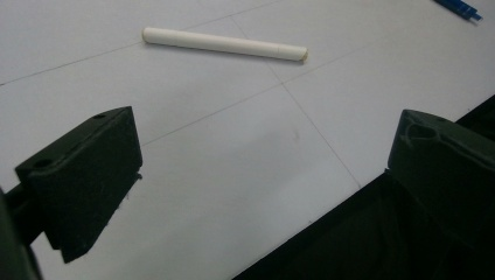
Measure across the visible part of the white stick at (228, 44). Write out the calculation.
Real size ≈ 14.5 cm
Opposite edges: (142, 34), (307, 54)
Apparent size = sqrt((307 - 142)^2 + (54 - 34)^2) = 166 px
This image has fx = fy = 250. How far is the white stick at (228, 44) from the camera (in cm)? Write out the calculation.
Distance from the camera = focal length * real size / apparent size = 250 * 14.5 / 166 = 21.8 cm
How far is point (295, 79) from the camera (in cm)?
22.8
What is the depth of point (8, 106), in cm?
17.9
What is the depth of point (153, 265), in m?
0.150
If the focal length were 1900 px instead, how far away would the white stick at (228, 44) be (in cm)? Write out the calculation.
Distance from the camera = focal length * real size / apparent size = 1900 * 14.5 / 166 = 166.0 cm
